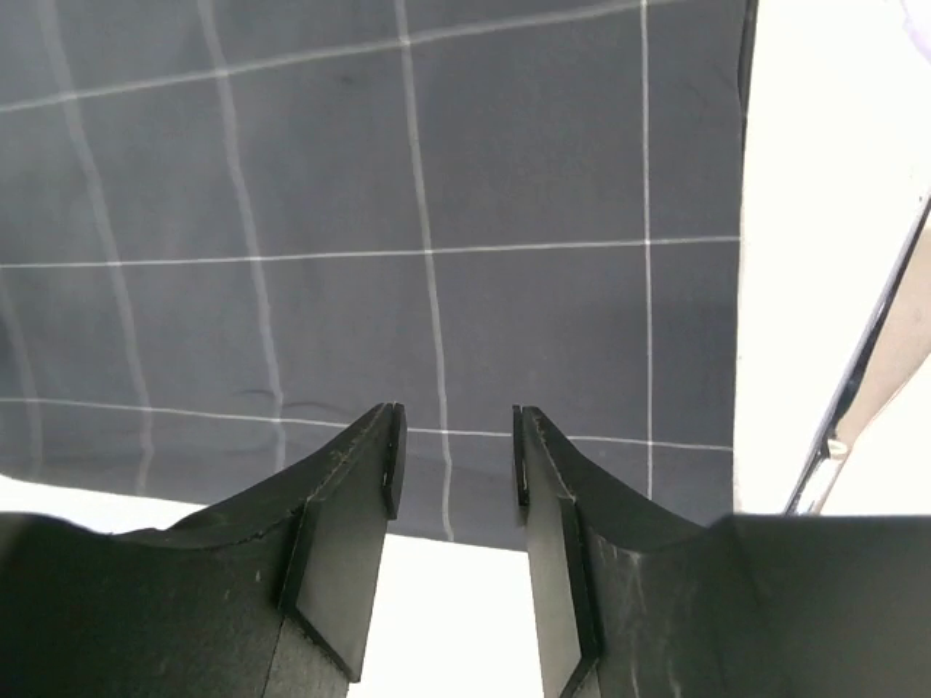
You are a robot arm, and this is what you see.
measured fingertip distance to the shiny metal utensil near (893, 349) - 18.5 centimetres
